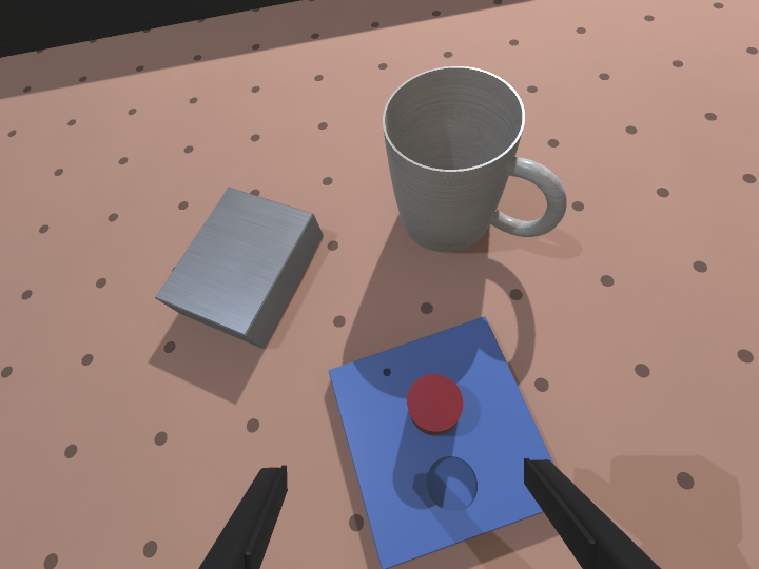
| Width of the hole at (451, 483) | 0.026 metres |
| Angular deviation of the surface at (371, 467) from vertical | 90° |
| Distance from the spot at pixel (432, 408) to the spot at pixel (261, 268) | 0.136 metres |
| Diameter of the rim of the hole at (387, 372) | 0.005 metres |
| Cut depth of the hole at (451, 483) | 0.008 metres |
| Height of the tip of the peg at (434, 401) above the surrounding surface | 0.028 metres |
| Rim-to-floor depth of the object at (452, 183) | 0.086 metres |
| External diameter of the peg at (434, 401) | 0.028 metres |
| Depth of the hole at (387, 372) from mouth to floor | 0.009 metres |
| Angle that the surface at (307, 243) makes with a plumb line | 0° |
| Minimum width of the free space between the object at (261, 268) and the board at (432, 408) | 0.050 metres |
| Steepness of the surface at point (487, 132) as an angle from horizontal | 88° |
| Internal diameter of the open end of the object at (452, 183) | 0.071 metres |
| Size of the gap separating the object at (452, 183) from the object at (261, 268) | 0.055 metres |
